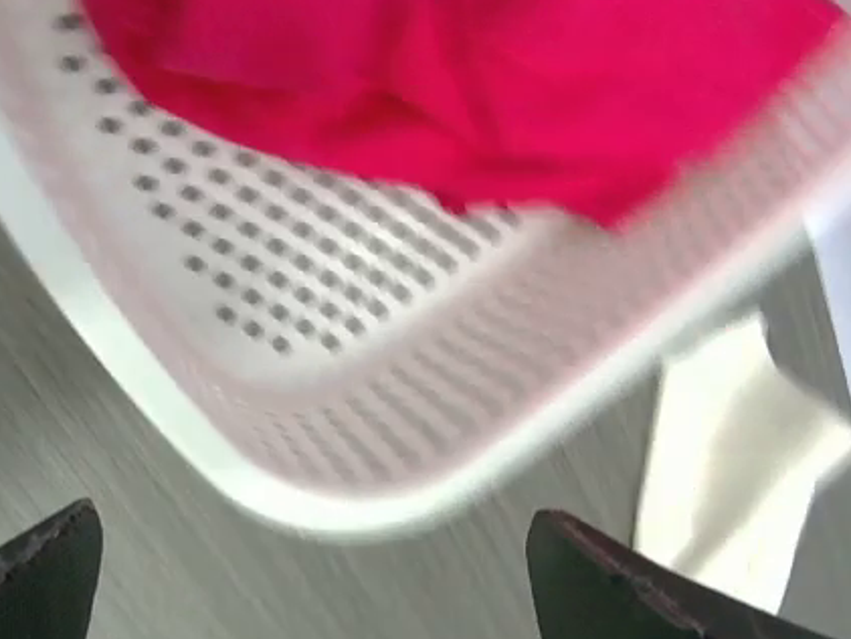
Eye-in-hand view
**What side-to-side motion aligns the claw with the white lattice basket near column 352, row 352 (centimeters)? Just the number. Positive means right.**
1.0

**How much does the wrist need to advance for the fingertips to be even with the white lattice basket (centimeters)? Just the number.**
13.5

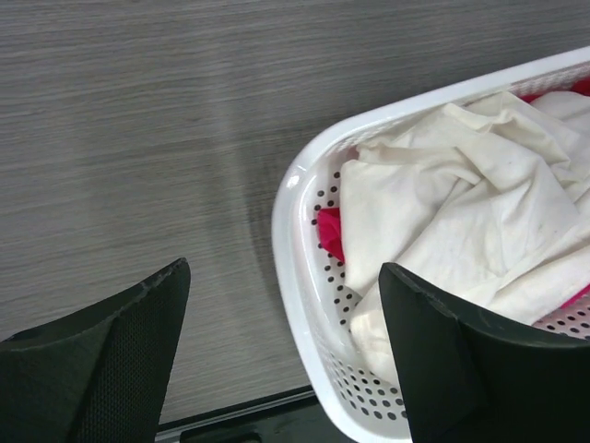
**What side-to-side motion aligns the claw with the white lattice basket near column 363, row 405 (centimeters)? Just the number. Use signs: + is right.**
5.5

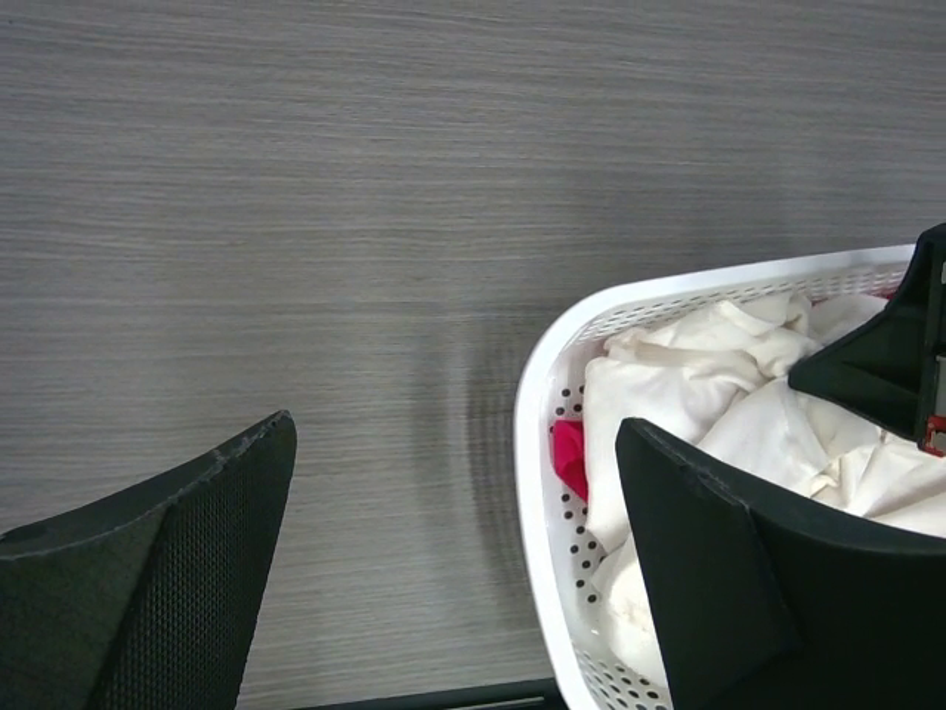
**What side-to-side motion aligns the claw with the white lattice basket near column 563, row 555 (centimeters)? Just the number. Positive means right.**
5.9

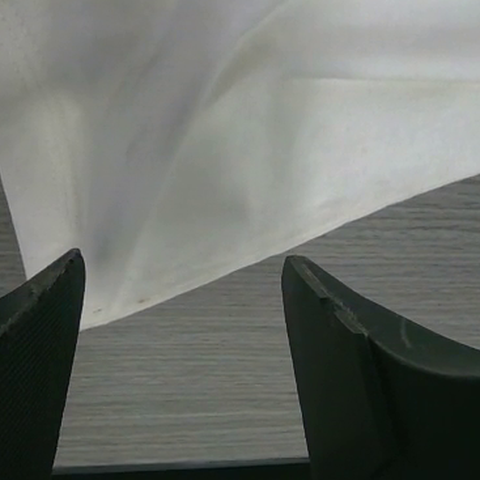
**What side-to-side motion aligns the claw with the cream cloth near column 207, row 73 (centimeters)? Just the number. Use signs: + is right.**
0.6

